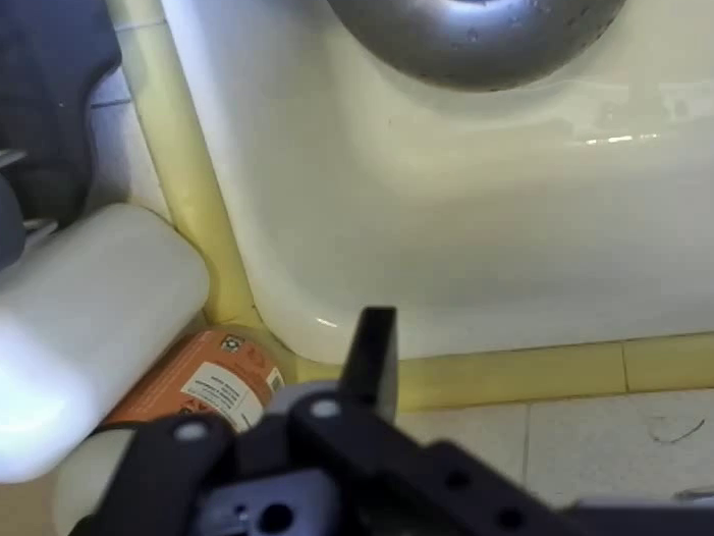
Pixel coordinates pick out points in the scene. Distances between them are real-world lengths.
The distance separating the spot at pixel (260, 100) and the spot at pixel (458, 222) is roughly 154 mm.
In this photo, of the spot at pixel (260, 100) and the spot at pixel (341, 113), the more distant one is the spot at pixel (341, 113).
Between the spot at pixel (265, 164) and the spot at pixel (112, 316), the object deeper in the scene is the spot at pixel (265, 164).
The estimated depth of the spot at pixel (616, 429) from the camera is 347 mm.
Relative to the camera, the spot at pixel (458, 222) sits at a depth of 490 mm.
